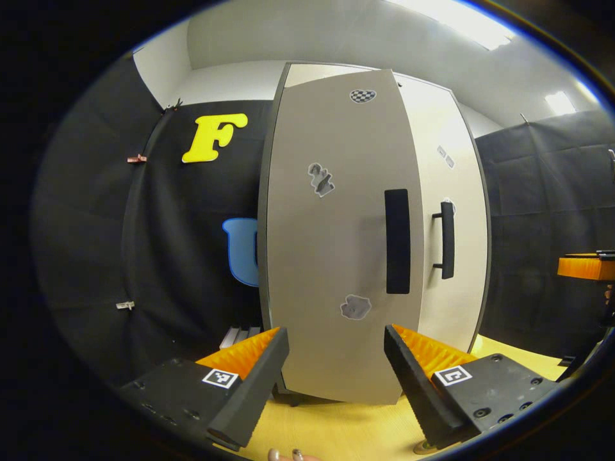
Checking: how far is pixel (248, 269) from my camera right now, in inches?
Close to 32.8in.
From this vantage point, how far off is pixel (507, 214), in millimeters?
Roughly 743mm.
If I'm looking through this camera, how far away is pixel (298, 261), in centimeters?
33.4cm, roughly.
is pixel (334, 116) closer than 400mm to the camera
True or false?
True
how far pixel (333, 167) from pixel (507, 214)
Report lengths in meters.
Around 1.167m, point to point.
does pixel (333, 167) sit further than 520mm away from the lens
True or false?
False
